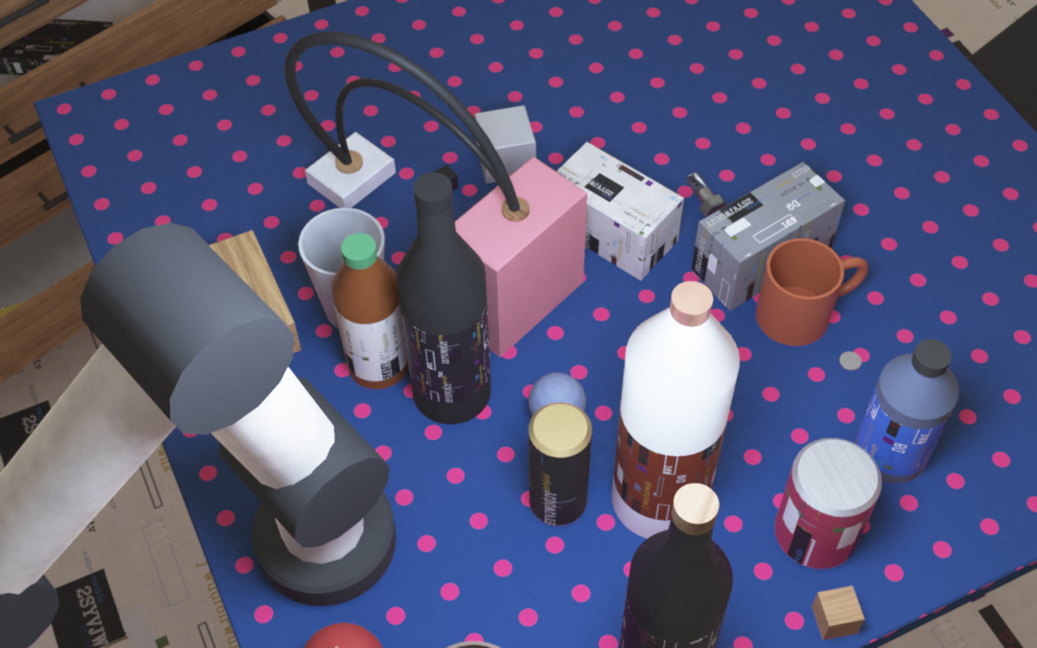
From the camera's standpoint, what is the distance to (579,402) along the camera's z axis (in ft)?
4.124

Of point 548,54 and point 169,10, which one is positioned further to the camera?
point 169,10

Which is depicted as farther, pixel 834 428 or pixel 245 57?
pixel 245 57

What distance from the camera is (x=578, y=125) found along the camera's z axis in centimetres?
151.1

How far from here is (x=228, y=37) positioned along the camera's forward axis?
7.977 ft

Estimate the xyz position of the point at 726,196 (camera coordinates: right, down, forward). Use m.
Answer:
(0.221, -0.136, 1.451)

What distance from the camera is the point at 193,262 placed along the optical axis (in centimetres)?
86.2

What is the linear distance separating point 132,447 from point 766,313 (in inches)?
25.77

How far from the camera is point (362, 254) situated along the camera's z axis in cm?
117.7

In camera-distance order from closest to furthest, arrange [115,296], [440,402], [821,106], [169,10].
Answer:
1. [115,296]
2. [440,402]
3. [821,106]
4. [169,10]

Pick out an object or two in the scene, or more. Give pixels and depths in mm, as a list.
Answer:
- bottle [909, 411]: 1159 mm
- box [624, 211]: 1349 mm

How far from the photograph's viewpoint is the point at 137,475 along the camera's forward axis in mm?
2263

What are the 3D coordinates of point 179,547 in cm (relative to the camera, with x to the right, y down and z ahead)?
(-54.4, 35.8, 218.8)

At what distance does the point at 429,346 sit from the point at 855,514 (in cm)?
38.6

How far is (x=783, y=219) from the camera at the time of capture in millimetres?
1328

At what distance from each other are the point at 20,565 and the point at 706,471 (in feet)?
1.784

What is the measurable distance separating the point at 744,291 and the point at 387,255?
365 mm

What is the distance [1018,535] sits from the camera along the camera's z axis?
48.12 inches
